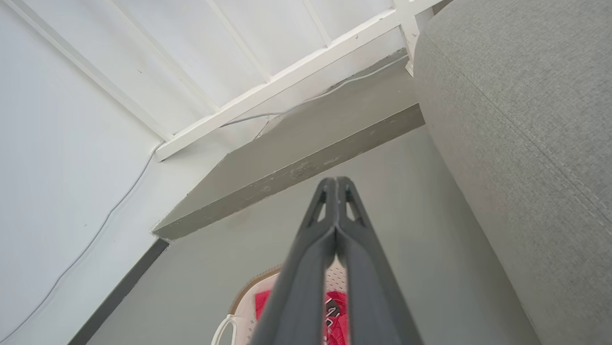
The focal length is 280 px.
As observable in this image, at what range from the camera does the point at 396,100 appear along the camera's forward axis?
0.727 meters

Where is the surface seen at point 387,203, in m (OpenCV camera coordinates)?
(0.186, 0.071, 0.620)

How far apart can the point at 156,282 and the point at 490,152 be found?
1008 mm

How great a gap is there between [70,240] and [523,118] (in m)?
1.111

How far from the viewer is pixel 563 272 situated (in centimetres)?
17.1

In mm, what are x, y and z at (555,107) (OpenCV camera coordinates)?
(185, -48, 185)

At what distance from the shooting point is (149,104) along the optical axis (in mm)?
888

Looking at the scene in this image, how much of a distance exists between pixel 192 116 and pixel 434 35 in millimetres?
845

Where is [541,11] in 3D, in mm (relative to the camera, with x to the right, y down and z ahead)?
(228, -156, 237)

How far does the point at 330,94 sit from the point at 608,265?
2.921ft

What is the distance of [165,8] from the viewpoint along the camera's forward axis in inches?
33.64

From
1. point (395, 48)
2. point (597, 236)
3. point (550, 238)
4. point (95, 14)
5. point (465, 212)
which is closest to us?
point (597, 236)

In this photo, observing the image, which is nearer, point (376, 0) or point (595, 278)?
point (595, 278)

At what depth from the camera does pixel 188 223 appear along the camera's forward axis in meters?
0.961

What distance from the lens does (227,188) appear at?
0.901 m

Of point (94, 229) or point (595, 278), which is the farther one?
point (94, 229)

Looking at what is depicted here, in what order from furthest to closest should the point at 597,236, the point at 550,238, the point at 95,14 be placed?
the point at 95,14
the point at 550,238
the point at 597,236

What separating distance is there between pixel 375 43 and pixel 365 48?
0.118 feet

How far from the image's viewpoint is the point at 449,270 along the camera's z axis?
0.461 meters

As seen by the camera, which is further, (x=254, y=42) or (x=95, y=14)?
(x=254, y=42)

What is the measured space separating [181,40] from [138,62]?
156 millimetres

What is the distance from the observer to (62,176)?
0.799 metres

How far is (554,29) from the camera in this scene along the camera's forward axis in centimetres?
21.5
